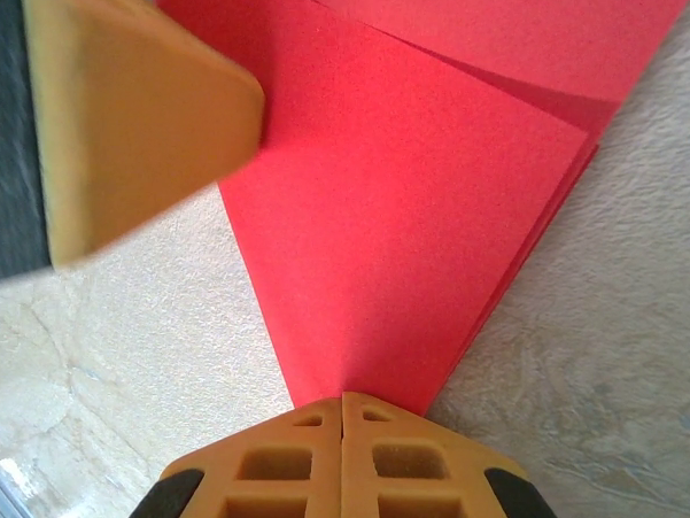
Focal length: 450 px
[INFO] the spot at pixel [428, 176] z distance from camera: 7.0 cm
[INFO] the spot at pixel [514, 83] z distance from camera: 6.0 cm
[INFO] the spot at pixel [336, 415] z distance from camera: 8.2 cm
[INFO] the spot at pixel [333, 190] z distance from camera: 8.0 cm
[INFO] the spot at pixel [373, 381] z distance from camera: 8.7 cm
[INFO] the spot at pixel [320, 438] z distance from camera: 7.3 cm
